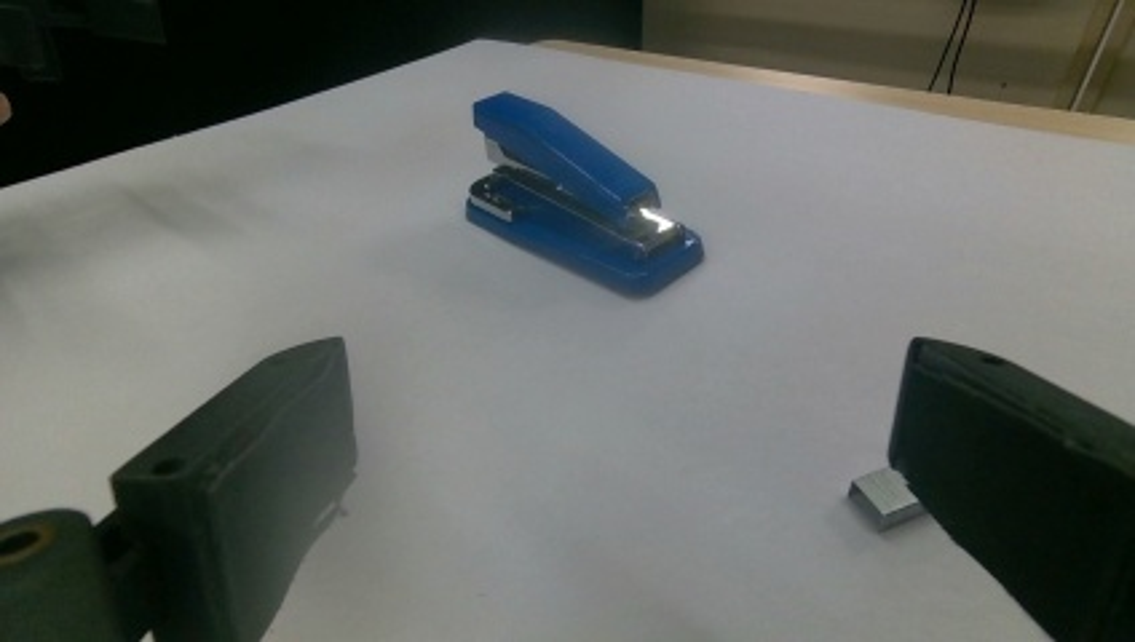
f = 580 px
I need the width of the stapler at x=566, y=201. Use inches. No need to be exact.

About 2 in

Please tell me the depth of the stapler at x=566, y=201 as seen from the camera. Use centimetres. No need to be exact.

About 28 cm

